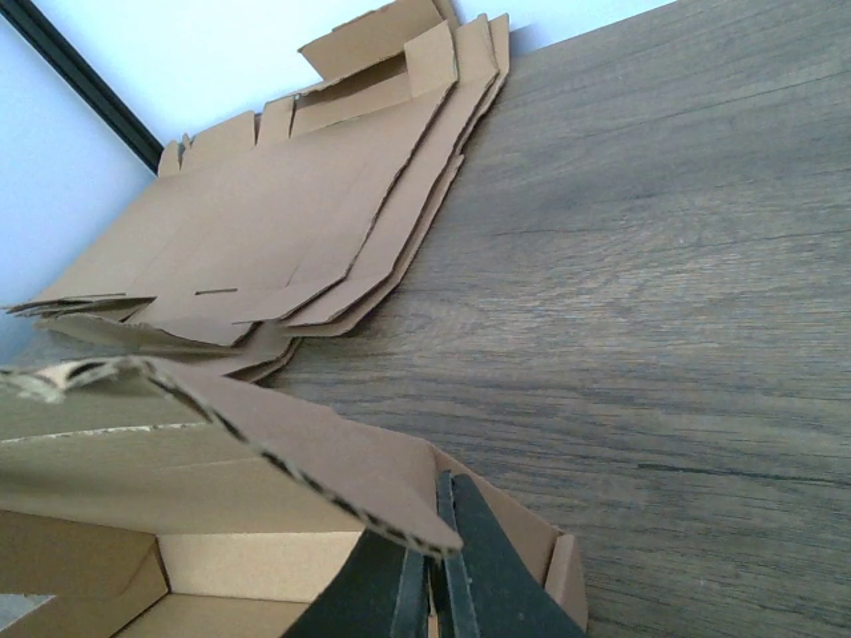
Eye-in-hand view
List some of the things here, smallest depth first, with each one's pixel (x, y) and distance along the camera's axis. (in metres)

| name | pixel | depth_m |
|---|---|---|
| flattened cardboard box | [149, 497] | 0.150 |
| flattened cardboard box | [237, 229] | 0.509 |

